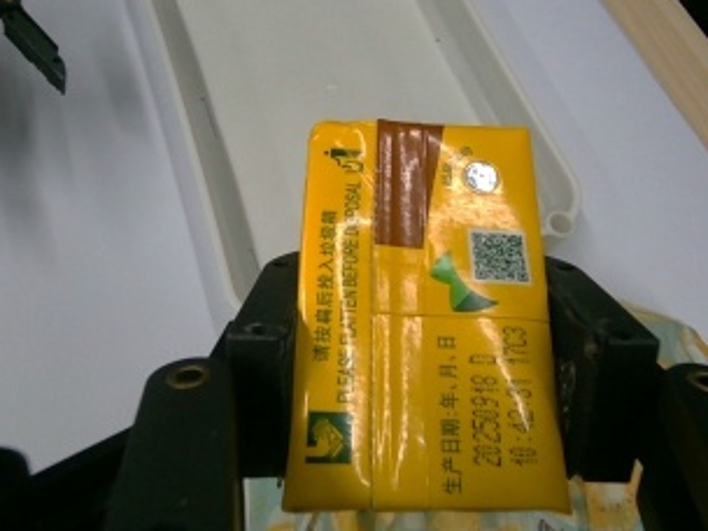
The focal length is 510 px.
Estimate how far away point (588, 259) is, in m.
0.322
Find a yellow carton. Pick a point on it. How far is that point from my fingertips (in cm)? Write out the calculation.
Where the fingertips would meet: at (407, 281), depth ≈ 11.2 cm
Yellow carton: at (427, 434), depth ≈ 7.5 cm
Forward = object depth − fingertip depth = 7.5 − 11.2 = -3.7 cm
Right of the fingertips ≈ 0.0 cm
Down from the fingertips ≈ 2.1 cm
Distance = √(forward² + right² + down²) = √((-3.7)² + 0.0² + 2.1²) = 4.3 cm
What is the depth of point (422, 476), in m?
0.073
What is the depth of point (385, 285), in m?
0.083
